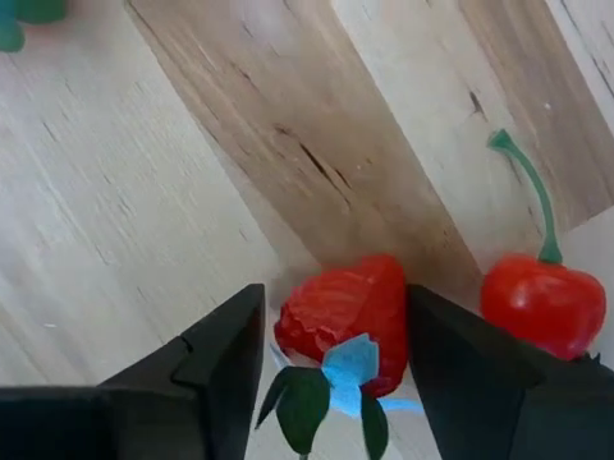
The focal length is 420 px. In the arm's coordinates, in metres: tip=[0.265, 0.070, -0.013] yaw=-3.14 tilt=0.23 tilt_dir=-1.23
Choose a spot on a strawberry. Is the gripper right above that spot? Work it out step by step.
Strawberry: at (347, 325)
Going straight down, the gripper lands at: (342, 306)
Gap right in the picture ≈ 0.001 m
Gap up in the picture ≈ 0.001 m
Picture right, in the arm's axes = (cos(yaw), sin(yaw)) = (cos(-3.14), sin(-3.14)) = (-1.000, -0.002)
Picture up, in the arm's axes = (-sin(yaw), cos(yaw)) = (0.002, -1.000)
Move = gap right * picture right + gap up * picture up = 0.001 * (-1.000, -0.002) + 0.001 * (0.002, -1.000) = (-0.001, -0.001) m
New position = tip + move = (0.265, 0.070) + (-0.001, -0.001) = (0.264, 0.069) m
Distance to move = sqrt((-0.001)^2 + (-0.001)^2) = 0.001 m
Lined up (within 0.02 m)? 0.001 < 0.02, so yes
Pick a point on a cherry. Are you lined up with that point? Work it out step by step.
Cherry: at (541, 300)
Going straight down, the gripper lands at: (342, 306)
Gap right in the picture ≈ 0.045 m
Gap up in the picture ≈ 0.006 m
Picture right, in the arm's axes = (cos(yaw), sin(yaw)) = (cos(-3.14), sin(-3.14)) = (-1.000, -0.002)
Picture up, in the arm's axes = (-sin(yaw), cos(yaw)) = (0.002, -1.000)
Move = gap right * picture right + gap up * picture up = 0.045 * (-1.000, -0.002) + 0.006 * (0.002, -1.000) = (-0.045, -0.006) m
New position = tip + move = (0.265, 0.070) + (-0.045, -0.006) = (0.220, 0.064) m
Distance to move = sqrt((-0.045)^2 + (-0.006)^2) = 0.045 m
Lined up (within 0.02 m)? 0.045 >= 0.02, so no
